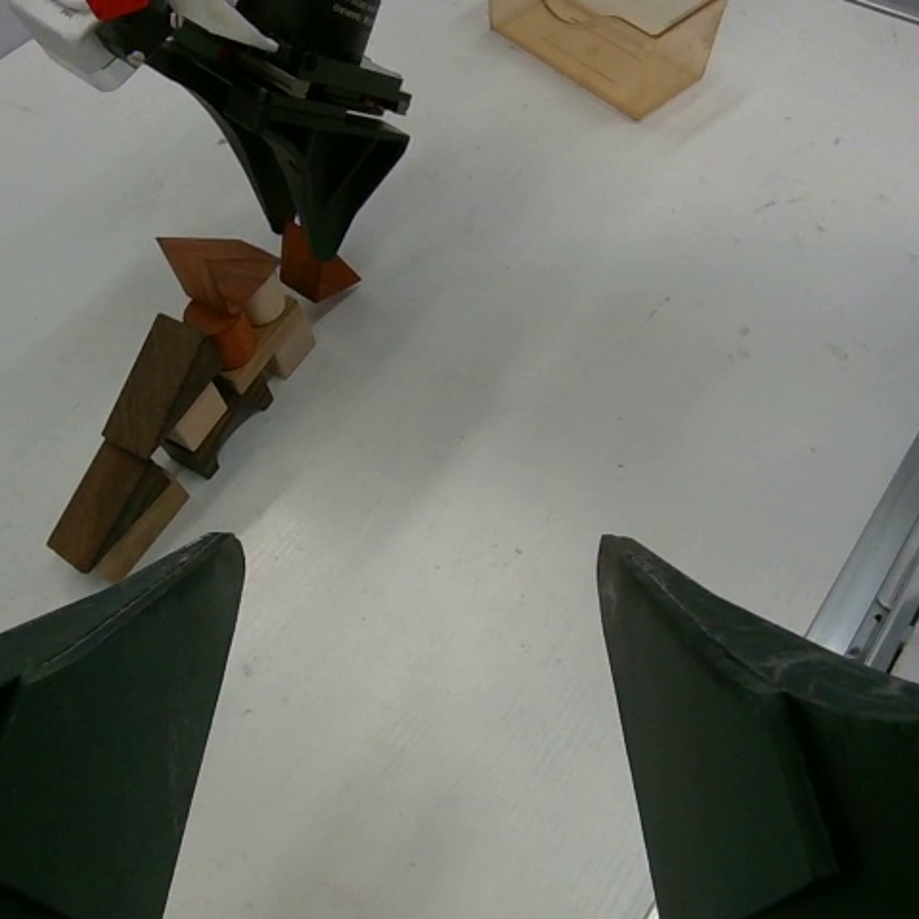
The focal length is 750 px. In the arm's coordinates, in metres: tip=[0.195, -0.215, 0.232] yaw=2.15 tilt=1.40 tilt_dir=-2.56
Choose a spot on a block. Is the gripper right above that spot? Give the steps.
Block: at (148, 527)
Spot straight below the gripper: (449, 742)
Gap right in the image ≈ -0.152 m
Gap up in the image ≈ 0.102 m
Image right, in the arm's axes = (cos(yaw), sin(yaw)) = (cos(2.15), sin(2.15)) = (-0.547, 0.837)
Image up, in the arm's axes = (-sin(yaw), cos(yaw)) = (-0.837, -0.547)
Move = gap right × image right + gap up × image up = -0.152 × (-0.547, 0.837) + 0.102 × (-0.837, -0.547) = (-0.002, -0.183) m
New position = tip + move = (0.195, -0.215) + (-0.002, -0.183) = (0.193, -0.398) m
Length of the move = √((-0.002)² + (-0.183)²) = 0.183 m
Lined up (within 0.02 m)? 0.183 ≥ 0.02, so no
